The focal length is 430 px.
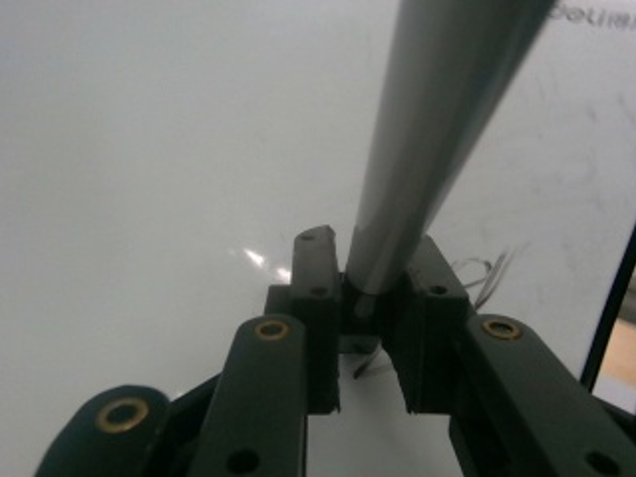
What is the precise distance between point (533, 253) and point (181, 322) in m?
0.103

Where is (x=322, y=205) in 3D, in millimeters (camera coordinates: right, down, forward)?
(2, -10, 135)

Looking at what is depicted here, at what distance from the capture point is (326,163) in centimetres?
14.1

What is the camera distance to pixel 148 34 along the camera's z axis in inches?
7.68

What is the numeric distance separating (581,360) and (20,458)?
0.530 feet

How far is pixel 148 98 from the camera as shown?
0.587ft

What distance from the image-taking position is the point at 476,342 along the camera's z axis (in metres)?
0.068

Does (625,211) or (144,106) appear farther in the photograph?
(144,106)

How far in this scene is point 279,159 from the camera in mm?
147

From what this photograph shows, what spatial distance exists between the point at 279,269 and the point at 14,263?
4.40 inches

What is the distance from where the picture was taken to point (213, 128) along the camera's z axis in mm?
162

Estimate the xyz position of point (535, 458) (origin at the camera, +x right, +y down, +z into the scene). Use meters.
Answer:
(0.025, 0.025, 0.049)

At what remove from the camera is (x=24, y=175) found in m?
0.185

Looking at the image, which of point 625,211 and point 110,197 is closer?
point 625,211

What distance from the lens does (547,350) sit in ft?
0.215

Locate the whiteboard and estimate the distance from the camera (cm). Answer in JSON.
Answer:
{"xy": [148, 150], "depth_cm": 16.8}

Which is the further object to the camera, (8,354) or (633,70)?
(8,354)

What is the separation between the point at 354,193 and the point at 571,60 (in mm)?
78
